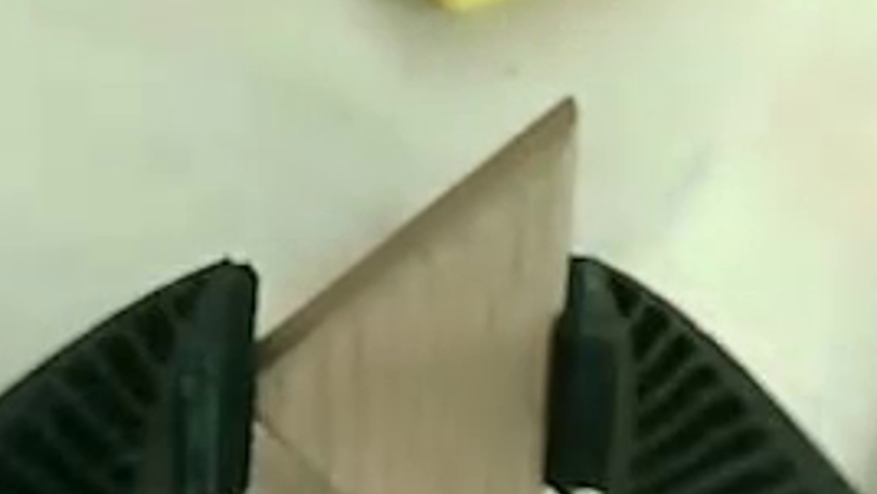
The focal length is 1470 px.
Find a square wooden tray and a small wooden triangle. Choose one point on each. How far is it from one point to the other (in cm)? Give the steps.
Square wooden tray: pixel (63, 21), depth ≈ 12.9 cm
Small wooden triangle: pixel (404, 381), depth ≈ 11.2 cm
Gap across the image ≈ 4.0 cm
Depth gap = 12.9 − 11.2 = 1.7 cm
Total distance = √(gap across the image² + depth gap²) = √(4.0² + 1.7²) = 4.3 cm
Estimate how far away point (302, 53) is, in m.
0.129
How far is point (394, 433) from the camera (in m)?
0.112
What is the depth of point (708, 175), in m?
0.128
